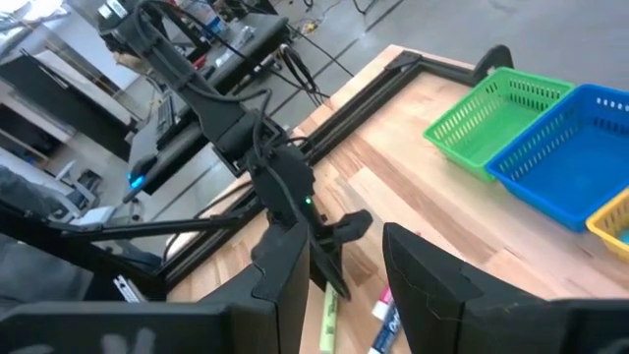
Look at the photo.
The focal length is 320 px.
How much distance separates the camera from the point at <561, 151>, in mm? 390 millimetres
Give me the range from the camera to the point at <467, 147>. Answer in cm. 47.4 centimetres
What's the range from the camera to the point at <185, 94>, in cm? 39.4 centimetres
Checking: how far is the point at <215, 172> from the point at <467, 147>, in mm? 2682 millimetres
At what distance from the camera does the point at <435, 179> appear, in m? 0.477 metres
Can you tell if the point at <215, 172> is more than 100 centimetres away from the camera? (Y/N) Y
